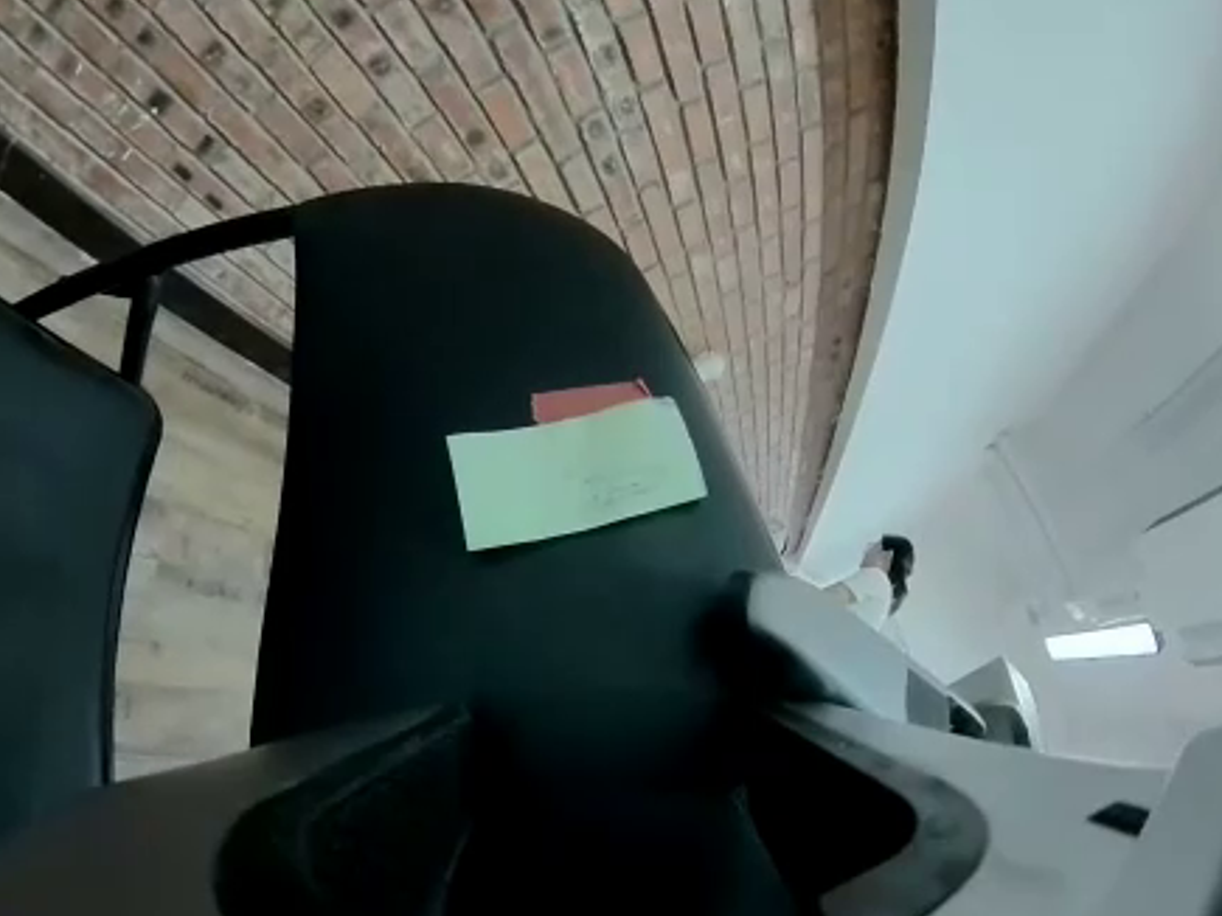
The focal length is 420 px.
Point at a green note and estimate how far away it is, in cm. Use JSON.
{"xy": [580, 476], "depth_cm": 12.2}
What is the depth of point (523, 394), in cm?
13.7
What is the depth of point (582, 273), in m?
0.174
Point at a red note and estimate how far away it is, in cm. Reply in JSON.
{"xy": [591, 397], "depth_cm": 13.9}
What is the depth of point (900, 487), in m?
2.409
